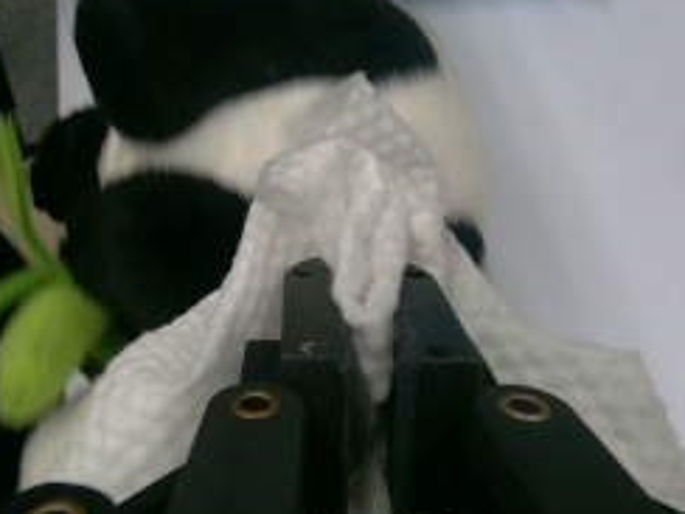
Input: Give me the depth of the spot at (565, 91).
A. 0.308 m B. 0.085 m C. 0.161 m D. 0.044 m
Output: A
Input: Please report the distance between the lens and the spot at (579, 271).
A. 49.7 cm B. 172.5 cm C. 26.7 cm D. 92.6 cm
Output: C
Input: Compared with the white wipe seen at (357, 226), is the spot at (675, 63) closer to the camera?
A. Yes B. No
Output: B
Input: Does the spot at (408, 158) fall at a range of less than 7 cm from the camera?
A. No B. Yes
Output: A
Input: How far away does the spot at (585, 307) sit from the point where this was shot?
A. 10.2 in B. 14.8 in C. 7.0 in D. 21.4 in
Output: A
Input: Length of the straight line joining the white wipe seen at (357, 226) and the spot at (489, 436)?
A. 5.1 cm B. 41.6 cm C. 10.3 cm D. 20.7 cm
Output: A
